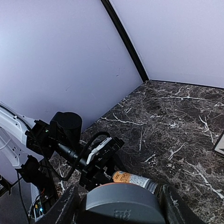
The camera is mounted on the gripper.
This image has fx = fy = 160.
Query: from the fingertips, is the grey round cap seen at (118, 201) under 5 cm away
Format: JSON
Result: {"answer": true}
